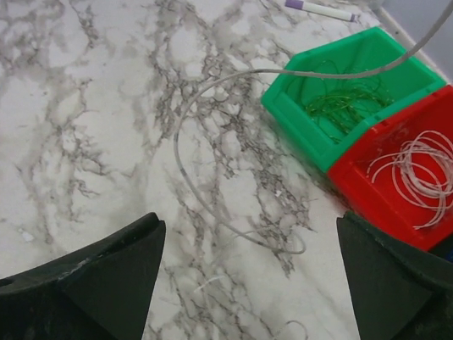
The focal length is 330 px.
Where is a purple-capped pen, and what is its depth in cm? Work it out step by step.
Position in the image: (320, 10)
Edges: (286, 1), (358, 19)
Size in pixels = sqrt((358 - 286)^2 + (19 - 1)^2) = 74 px
True size: about 13.2 cm
Distance from the camera = focal length * true size / size in pixels = 330 * 13.2 / 74 = 58.9 cm
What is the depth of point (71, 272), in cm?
8.1
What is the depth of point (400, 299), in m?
0.081
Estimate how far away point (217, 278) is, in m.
0.307
